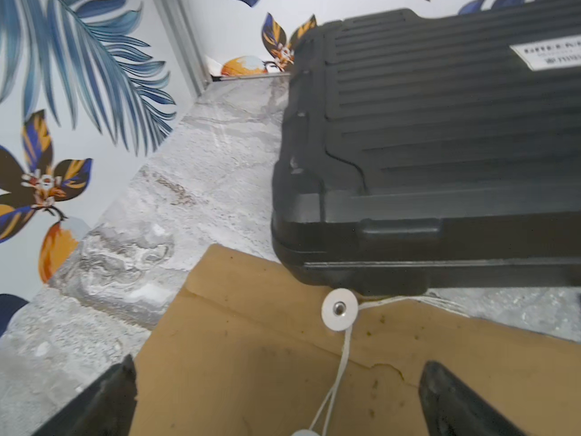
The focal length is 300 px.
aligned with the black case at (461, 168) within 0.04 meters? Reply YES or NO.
NO

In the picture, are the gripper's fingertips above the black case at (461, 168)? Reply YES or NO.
NO

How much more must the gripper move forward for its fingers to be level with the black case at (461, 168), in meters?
0.077

